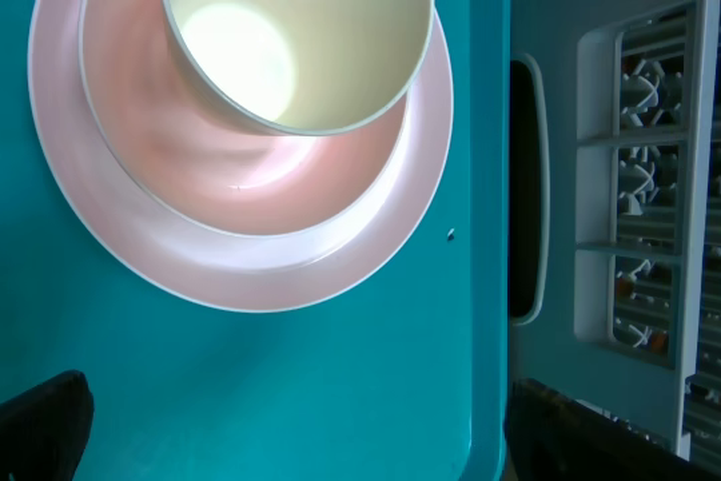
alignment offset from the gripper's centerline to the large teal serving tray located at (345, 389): 26 mm right, then 110 mm down
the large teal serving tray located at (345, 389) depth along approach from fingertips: 112 mm
